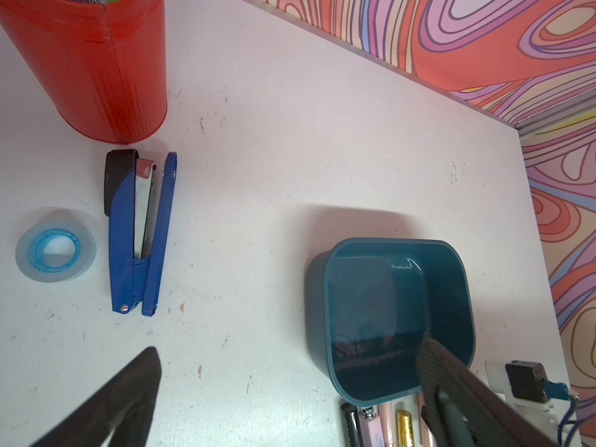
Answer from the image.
For the fingers to point straight at the red cup @ (91, 50), how much horizontal and vertical travel is needed?
A: left 0.120 metres, then down 0.107 metres B: right 0.120 metres, then down 0.107 metres C: left 0.120 metres, then up 0.107 metres D: right 0.120 metres, then up 0.107 metres
C
What lateral offset separates the teal storage box @ (387, 289) from the gripper's fingertips?
A: left 0.162 metres B: right 0.162 metres
B
In the wrist view, how should the gripper be shifted to sit in line with the slim pale pink lip-gloss tube @ (372, 432)?
A: left 0.112 metres, then down 0.263 metres B: left 0.112 metres, then up 0.263 metres C: right 0.112 metres, then up 0.263 metres D: right 0.112 metres, then down 0.263 metres
D
How far should the end effector advance along its axis to be level with the red cup @ (91, 50)?
A: 0.082 metres B: 0.125 metres
B
In the approach direction, what's the distance between the fingertips and the slim pale pink lip-gloss tube @ (372, 432)?
A: 0.201 metres B: 0.098 metres C: 0.048 metres D: 0.024 metres
B
